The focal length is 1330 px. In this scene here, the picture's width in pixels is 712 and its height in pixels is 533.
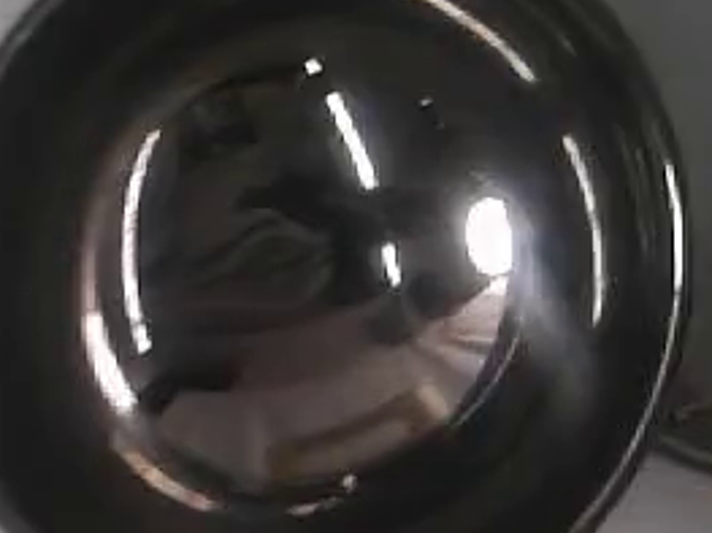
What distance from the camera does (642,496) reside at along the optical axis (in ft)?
0.933

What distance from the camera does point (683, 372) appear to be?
285 mm

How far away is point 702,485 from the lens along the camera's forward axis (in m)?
0.287

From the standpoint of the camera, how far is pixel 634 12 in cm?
28.4
